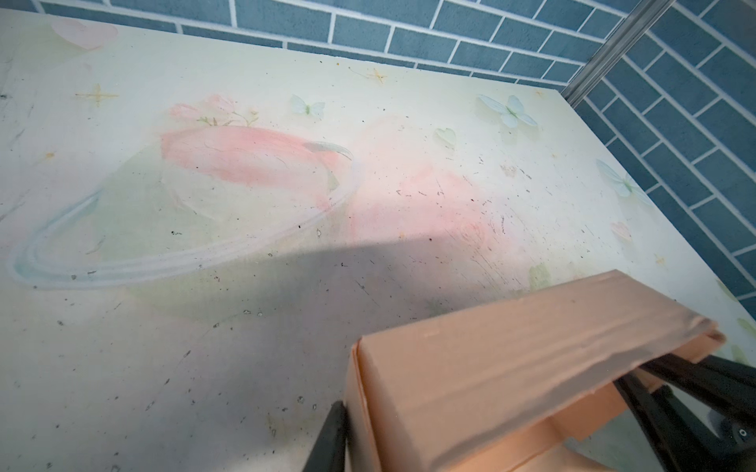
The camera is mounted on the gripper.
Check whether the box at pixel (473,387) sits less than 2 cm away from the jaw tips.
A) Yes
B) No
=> B) No
